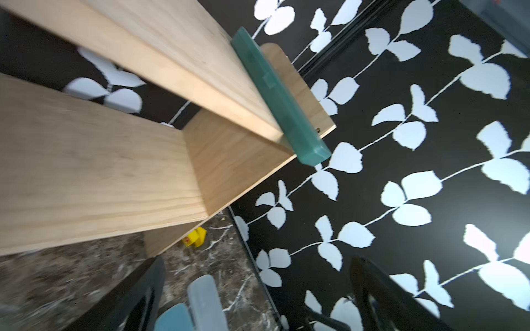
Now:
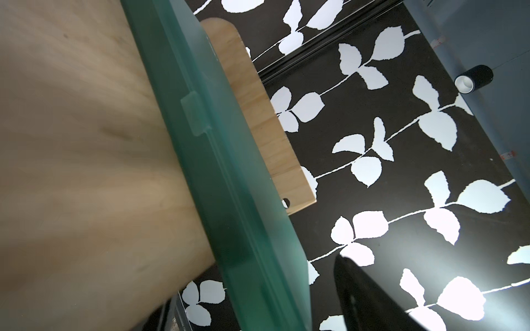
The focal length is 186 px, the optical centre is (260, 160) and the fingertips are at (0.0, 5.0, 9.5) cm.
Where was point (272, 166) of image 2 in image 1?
[307, 114]
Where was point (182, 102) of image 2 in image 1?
[263, 78]
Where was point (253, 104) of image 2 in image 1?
[293, 84]
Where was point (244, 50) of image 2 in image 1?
[285, 58]
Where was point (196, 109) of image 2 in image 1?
[269, 78]
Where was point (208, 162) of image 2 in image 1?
[278, 98]
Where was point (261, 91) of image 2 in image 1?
[298, 78]
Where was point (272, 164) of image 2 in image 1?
[308, 112]
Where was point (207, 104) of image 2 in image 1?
[275, 78]
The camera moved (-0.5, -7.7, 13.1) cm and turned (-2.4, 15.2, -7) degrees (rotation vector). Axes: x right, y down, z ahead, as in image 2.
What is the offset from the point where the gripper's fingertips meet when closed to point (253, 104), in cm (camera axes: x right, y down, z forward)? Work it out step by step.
Match in image 1: (293, 84)
Lens distortion: small, but non-square pixels can throw off triangulation
Depth ≈ 16.4 cm
Right of the camera ≈ -0.6 cm
Down from the camera ≈ -4.6 cm
Offset = (right, down, depth) - fingertips = (-0.6, -4.6, 16.4) - (0.0, 5.0, 9.5) = (-0.6, -9.6, 6.9) cm
If I closed now, would that point be between the fingertips? no
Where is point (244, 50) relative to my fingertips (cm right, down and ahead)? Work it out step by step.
Match in image 1: (285, 58)
Lens distortion: small
With the camera's turn undone = (285, 58) rotated by (2.4, -15.2, 7) degrees = (248, 49)
Parallax in x = 248 - 244 = 4 px, too small to triangulate
Depth ≈ 17.4 cm
Right of the camera ≈ -1.4 cm
Down from the camera ≈ -9.6 cm
Offset = (right, down, depth) - fingertips = (-1.4, -9.6, 17.4) - (0.0, 5.0, 9.5) = (-1.4, -14.6, 7.9) cm
If I closed now, would that point be between the fingertips? no
